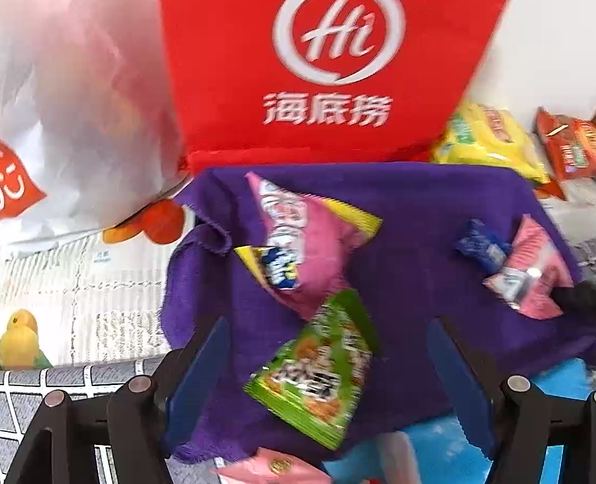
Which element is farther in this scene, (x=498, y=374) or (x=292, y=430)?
(x=292, y=430)

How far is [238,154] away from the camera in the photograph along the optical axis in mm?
256

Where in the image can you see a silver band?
(529, 274)

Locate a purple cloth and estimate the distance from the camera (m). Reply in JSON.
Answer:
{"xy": [419, 205], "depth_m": 0.285}

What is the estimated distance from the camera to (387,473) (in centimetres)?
16.3

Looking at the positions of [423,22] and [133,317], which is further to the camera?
[133,317]

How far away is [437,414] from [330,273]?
104 millimetres

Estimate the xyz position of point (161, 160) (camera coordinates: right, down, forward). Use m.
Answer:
(-0.120, -0.070, 0.259)

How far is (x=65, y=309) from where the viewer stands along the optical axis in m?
0.21

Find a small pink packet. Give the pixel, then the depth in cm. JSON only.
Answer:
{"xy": [277, 474], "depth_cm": 12.2}

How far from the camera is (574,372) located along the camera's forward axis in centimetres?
15.0

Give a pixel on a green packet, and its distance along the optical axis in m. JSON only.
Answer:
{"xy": [319, 374], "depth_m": 0.159}

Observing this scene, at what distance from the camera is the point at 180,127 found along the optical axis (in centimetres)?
22.5

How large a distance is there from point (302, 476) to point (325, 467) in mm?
63

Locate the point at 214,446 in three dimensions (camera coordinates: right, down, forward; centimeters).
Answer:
(-4.8, 11.0, 14.6)

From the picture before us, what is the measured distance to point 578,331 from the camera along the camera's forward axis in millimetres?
197

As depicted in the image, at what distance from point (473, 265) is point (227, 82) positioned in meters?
0.25

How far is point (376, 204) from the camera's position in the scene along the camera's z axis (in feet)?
0.92

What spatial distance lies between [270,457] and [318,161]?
0.23 meters

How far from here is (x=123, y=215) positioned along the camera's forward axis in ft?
0.84

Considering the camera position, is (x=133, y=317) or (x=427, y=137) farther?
(x=427, y=137)

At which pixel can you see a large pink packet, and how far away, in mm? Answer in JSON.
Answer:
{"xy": [303, 237], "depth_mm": 184}
